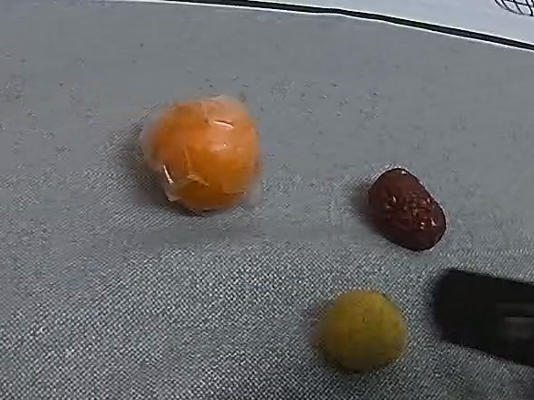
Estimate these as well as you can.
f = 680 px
Q1. Is the yellow-green ball at 360,331 the wrong answer to 'which is more to the left in this image, the yellow-green ball at 360,331 or the wrapped orange fruit at 202,152?'
A1. yes

Q2. To slide the wrapped orange fruit at 202,152 away from the yellow-green ball at 360,331, which way should I push it, right or left, from the camera's view?
A2. left

Q3. If the screen darkens row by row starting at the bottom, which of the dark red date at 406,210 or the yellow-green ball at 360,331 goes dark first?
A3. the yellow-green ball

